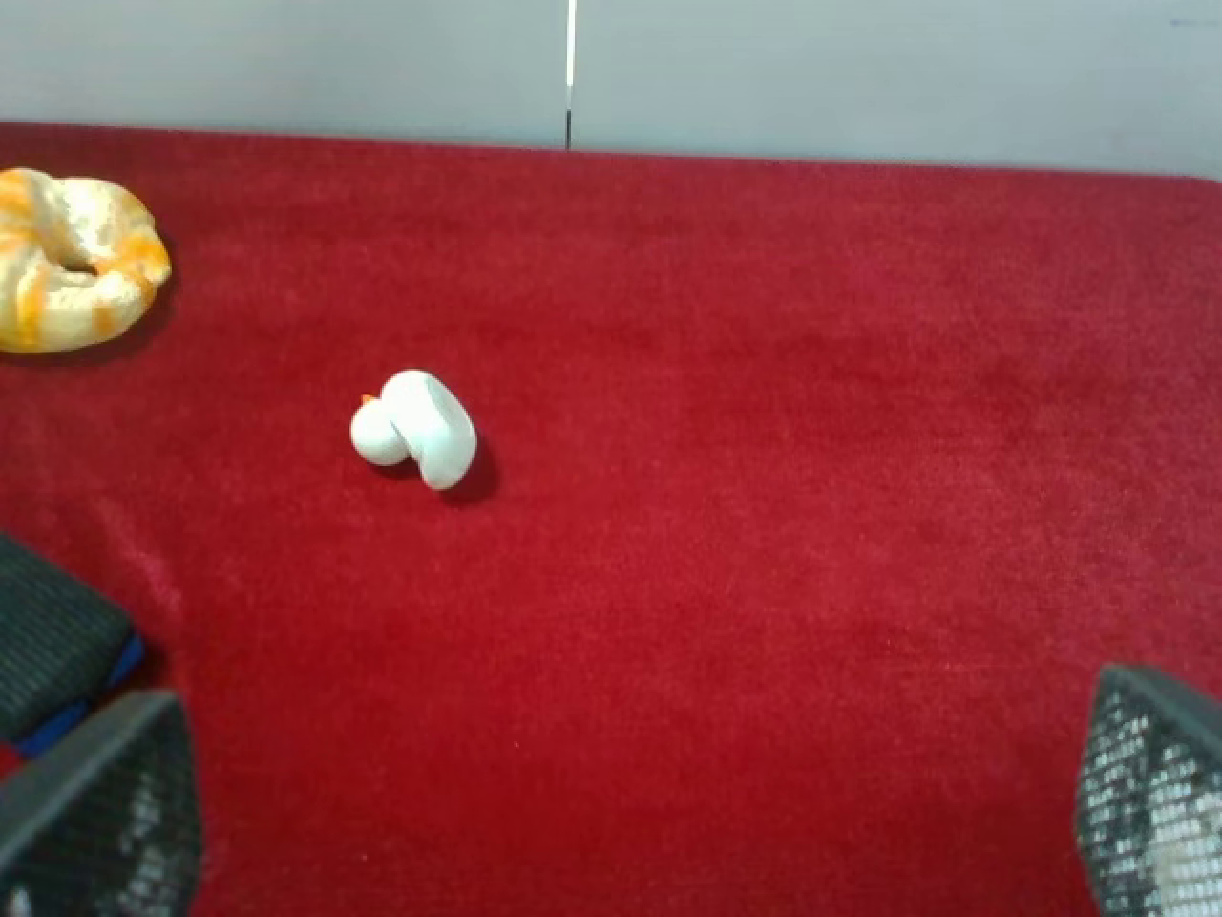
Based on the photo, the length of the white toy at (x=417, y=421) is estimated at 5 cm.
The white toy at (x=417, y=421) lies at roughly 47 cm from the camera.
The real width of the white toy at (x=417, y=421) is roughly 4 cm.
